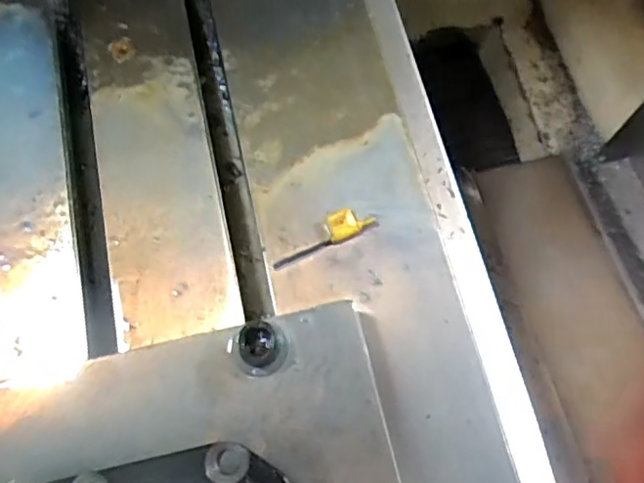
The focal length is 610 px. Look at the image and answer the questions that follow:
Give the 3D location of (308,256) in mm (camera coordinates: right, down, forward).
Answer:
(-9, 10, 399)

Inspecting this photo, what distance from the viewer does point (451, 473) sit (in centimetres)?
35.3

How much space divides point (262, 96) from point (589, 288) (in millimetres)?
500

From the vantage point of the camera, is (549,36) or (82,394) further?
(549,36)

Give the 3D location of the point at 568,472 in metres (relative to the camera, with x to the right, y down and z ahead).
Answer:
(0.261, 0.245, 0.645)

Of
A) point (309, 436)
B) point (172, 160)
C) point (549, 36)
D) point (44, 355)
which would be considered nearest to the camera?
point (309, 436)

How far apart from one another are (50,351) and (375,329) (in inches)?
7.99

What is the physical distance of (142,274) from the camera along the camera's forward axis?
1.301ft

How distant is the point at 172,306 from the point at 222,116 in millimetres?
158

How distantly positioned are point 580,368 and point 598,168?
280 mm

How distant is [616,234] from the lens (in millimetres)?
768

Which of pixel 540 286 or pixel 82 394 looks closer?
pixel 82 394

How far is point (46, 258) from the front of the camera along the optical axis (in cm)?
40.4

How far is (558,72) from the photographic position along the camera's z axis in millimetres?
1041

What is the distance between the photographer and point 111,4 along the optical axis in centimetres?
46.6

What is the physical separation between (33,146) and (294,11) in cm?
21.7

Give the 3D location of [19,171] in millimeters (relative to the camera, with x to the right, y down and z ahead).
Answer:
(-212, -49, 427)

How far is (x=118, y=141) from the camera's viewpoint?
16.75 inches

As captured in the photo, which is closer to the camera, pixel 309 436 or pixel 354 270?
pixel 309 436

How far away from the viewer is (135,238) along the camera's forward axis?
405 millimetres

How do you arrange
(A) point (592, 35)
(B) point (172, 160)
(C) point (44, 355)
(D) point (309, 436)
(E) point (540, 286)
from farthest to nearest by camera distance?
1. (A) point (592, 35)
2. (E) point (540, 286)
3. (B) point (172, 160)
4. (C) point (44, 355)
5. (D) point (309, 436)

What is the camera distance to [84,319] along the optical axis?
38.8cm

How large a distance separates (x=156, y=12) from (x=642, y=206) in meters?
0.63
